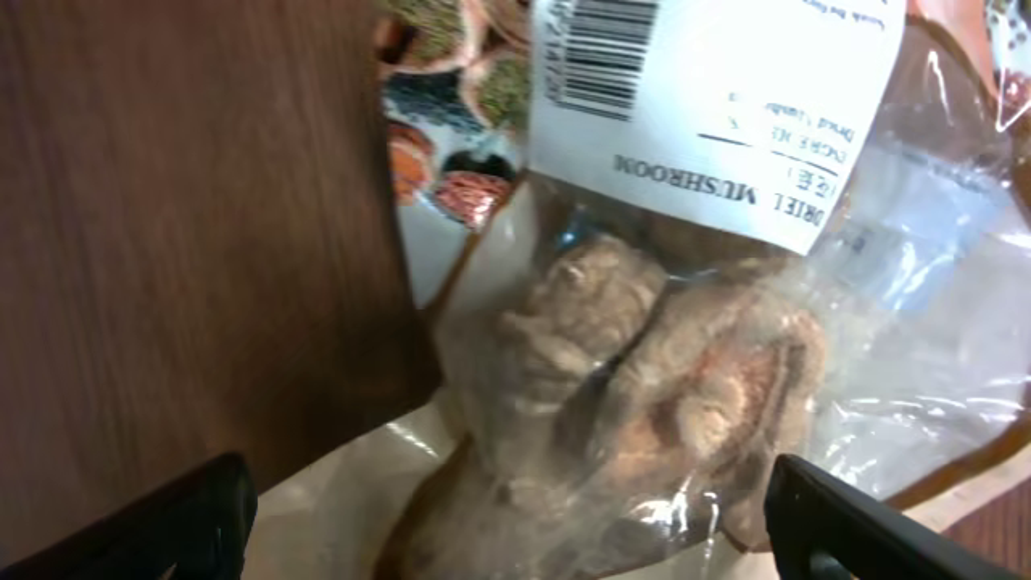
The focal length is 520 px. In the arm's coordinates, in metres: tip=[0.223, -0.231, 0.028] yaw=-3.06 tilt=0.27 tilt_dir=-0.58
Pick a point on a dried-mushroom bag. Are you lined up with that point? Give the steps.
Dried-mushroom bag: at (685, 337)
Spot straight below the gripper: (509, 479)
Offset right in the picture: about 0.027 m
Offset up in the picture: about 0.029 m
Picture right, in the arm's axes = (cos(yaw), sin(yaw)) = (cos(-3.06), sin(-3.06)) = (-0.997, -0.082)
Picture up, in the arm's axes = (-sin(yaw), cos(yaw)) = (0.082, -0.997)
Move = offset right * picture right + offset up * picture up = 0.027 * (-0.997, -0.082) + 0.029 * (0.082, -0.997) = (-0.025, -0.031) m
New position = tip + move = (0.223, -0.231) + (-0.025, -0.031) = (0.198, -0.262) m
Length of the move = sqrt((-0.025)^2 + (-0.031)^2) = 0.040 m
Lined up (within 0.02 m)? 0.040 >= 0.02, so no
